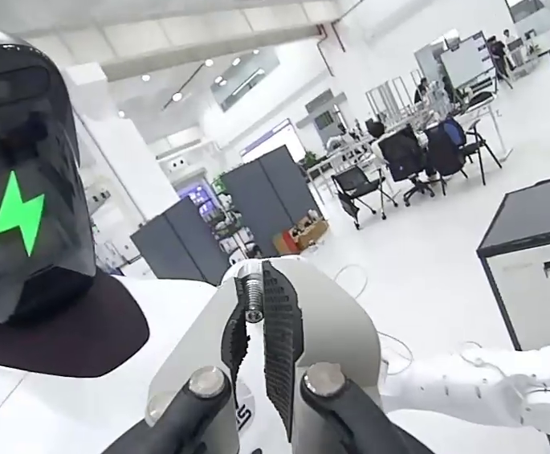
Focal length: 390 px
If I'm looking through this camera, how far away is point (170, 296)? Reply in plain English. 0.40 meters from the camera.
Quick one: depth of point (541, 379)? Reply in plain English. Somewhere near 0.41 meters.
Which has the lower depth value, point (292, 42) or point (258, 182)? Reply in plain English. The nearer one is point (258, 182).
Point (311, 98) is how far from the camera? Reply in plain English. I'd say 6.26 meters.
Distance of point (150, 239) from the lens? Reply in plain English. 3.97 meters.
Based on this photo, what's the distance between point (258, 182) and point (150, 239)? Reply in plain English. Looks like 1.23 meters.
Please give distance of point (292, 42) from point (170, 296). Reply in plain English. It's about 6.66 meters.
